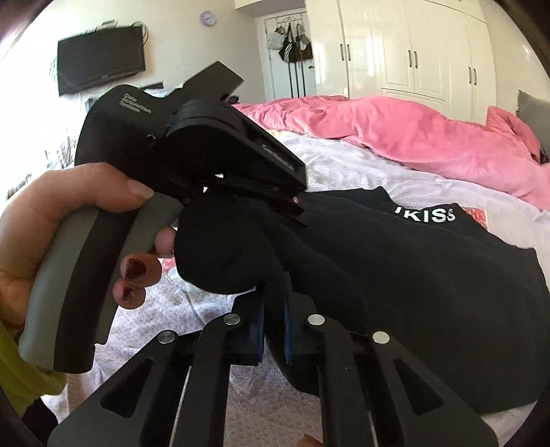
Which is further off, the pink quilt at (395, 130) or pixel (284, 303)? the pink quilt at (395, 130)
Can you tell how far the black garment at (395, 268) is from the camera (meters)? 0.149 m from the camera.
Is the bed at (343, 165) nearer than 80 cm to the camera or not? Yes.
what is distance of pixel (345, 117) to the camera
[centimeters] Around 49.3 cm.
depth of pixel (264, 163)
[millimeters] Somewhere near 97 mm.
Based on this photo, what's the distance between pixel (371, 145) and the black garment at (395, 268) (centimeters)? 35.8 cm or so.
